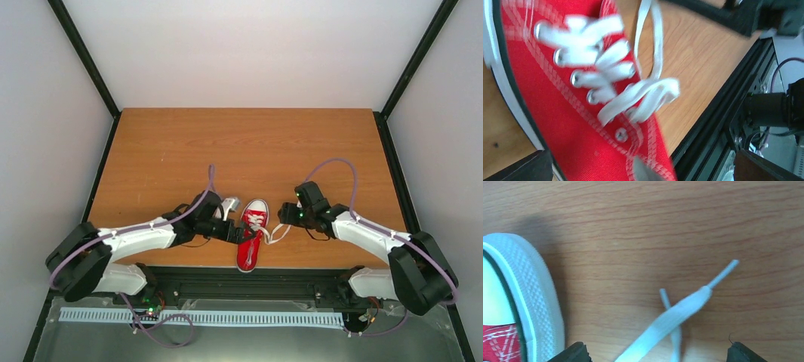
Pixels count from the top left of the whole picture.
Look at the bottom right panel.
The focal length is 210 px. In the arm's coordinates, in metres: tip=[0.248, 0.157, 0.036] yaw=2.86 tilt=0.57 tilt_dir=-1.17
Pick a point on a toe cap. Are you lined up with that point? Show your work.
Toe cap: at (496, 298)
Where the gripper would land: (675, 337)
Error right in the image ≈ -0.092 m
Error up in the image ≈ 0.022 m
Image right, in the arm's axes = (cos(yaw), sin(yaw)) = (cos(2.86), sin(2.86)) = (-0.961, 0.278)
Image up, in the arm's axes = (-sin(yaw), cos(yaw)) = (-0.278, -0.961)
Move = error right × image right + error up × image up = -0.092 × (-0.961, 0.278) + 0.022 × (-0.278, -0.961) = (0.082, -0.047) m
New position = tip + move = (0.248, 0.157) + (0.082, -0.047) = (0.330, 0.110) m
Distance to move = √(0.082² + (-0.047)²) = 0.095 m
Lined up (within 0.02 m)? 0.095 ≥ 0.02, so no
